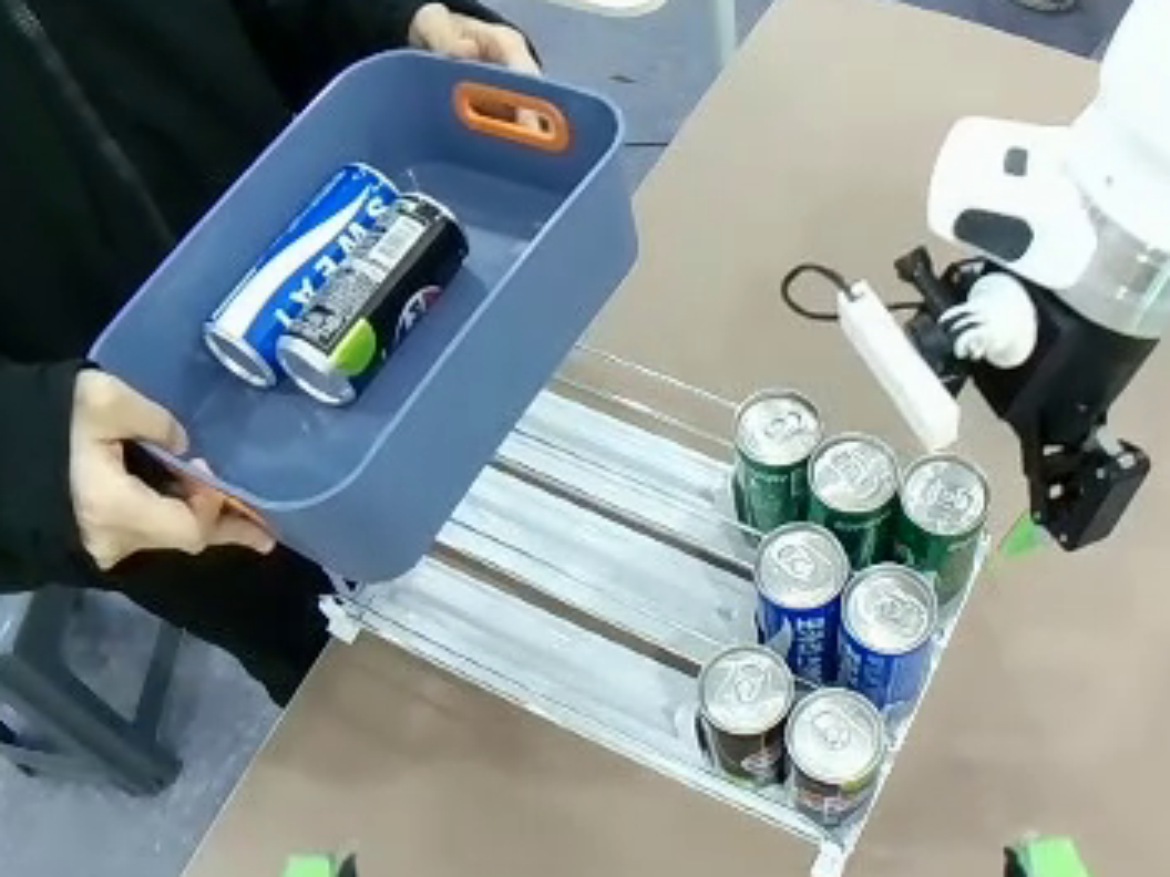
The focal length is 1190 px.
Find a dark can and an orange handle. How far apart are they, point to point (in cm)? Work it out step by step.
Dark can: at (383, 290), depth ≈ 59.6 cm
Orange handle: at (493, 107), depth ≈ 64.5 cm
Difference in the image plane ≈ 12.3 cm
Depth difference = 64.5 − 59.6 = 4.9 cm
Total distance = √(difference in the image plane² + depth difference²) = √(12.3² + 4.9²) = 13.2 cm
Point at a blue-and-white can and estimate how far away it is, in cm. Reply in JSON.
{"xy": [330, 230], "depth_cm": 61.4}
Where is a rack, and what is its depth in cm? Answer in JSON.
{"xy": [589, 573], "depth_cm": 79.9}
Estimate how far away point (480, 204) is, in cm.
68.2
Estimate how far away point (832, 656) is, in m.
0.695
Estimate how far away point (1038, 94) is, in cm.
99.0
